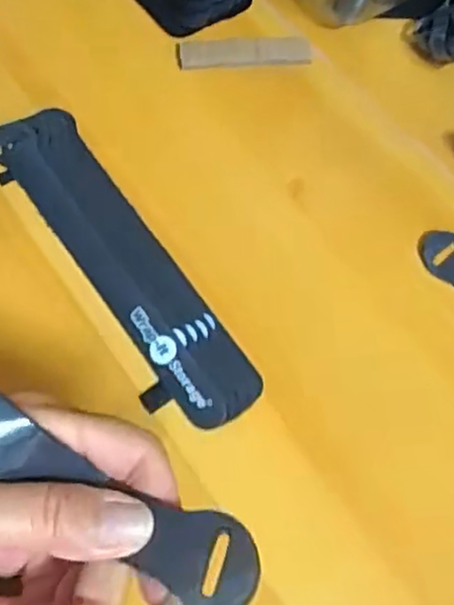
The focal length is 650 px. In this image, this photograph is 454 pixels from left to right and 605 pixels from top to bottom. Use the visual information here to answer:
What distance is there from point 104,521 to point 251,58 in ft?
0.981

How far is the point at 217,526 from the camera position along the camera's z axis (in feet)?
0.747

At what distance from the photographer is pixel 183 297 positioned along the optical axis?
1.127 feet

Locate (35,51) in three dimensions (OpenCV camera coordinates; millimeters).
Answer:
(-124, -163, 395)

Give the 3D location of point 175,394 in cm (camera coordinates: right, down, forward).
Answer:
(-2.6, 4.2, 32.8)

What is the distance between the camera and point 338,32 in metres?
0.431

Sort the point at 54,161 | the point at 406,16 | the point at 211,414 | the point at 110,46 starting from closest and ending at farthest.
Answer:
1. the point at 211,414
2. the point at 54,161
3. the point at 110,46
4. the point at 406,16

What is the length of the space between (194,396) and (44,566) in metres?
0.106

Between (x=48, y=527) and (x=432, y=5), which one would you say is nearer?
(x=48, y=527)

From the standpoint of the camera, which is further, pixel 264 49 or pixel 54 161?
pixel 264 49

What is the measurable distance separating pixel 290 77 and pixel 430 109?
9.7 centimetres

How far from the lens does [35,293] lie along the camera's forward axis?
336 mm

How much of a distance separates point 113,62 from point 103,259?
142 mm

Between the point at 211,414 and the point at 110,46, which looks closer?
the point at 211,414

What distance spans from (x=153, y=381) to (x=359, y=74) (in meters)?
0.246

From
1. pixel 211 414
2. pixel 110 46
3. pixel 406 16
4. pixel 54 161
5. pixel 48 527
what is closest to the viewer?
pixel 48 527

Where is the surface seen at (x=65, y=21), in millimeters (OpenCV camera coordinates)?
(-109, -188, 406)

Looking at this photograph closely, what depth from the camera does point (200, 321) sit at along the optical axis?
34.0 cm

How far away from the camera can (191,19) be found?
402 mm

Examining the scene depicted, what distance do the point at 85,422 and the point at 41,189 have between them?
0.173m

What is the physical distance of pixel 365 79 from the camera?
42.7 centimetres

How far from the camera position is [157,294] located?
34.1 cm

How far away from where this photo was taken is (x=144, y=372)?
1.080ft
